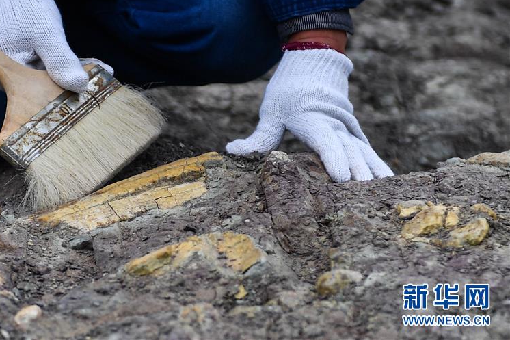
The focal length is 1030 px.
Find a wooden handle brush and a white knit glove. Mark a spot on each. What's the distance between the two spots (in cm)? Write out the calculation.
Wooden handle brush: at (52, 116), depth: about 90.0 cm
White knit glove: at (314, 115), depth: about 95.4 cm
Offset across the image: about 23.6 cm
Depth offset = 95.4 - 90.0 = 5.4 cm
Total distance = sqrt(offset across the image^2 + depth offset^2) = sqrt(23.6^2 + 5.4^2) = 24.2 cm
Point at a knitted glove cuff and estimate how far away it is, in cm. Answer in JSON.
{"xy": [307, 46], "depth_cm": 97.7}
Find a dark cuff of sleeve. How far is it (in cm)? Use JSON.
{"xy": [317, 22], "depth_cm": 97.7}
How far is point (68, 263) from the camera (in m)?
0.824
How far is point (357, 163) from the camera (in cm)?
93.6
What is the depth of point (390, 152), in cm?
120.4
